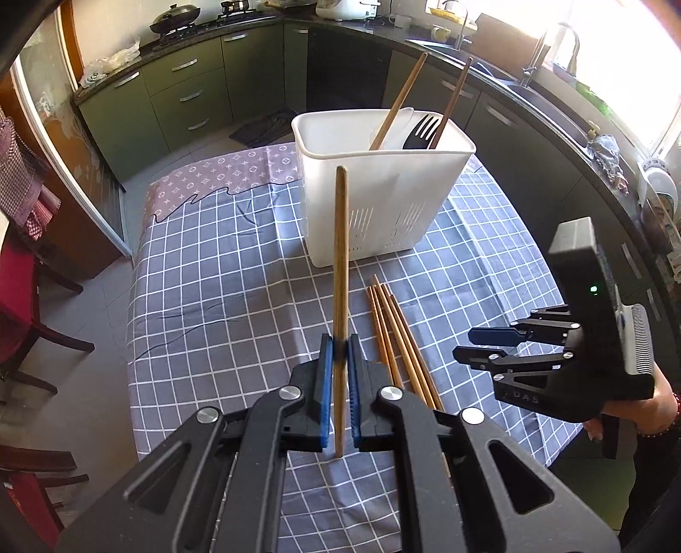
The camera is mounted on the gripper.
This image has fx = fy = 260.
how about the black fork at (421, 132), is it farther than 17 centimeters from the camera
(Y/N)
Y

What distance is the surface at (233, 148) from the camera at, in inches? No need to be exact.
57 inches

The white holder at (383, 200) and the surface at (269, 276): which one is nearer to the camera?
the white holder at (383, 200)

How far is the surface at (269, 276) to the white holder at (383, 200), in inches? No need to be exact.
6 inches

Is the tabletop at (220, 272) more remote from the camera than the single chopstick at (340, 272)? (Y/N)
Y

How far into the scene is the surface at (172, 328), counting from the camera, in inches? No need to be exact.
10 inches

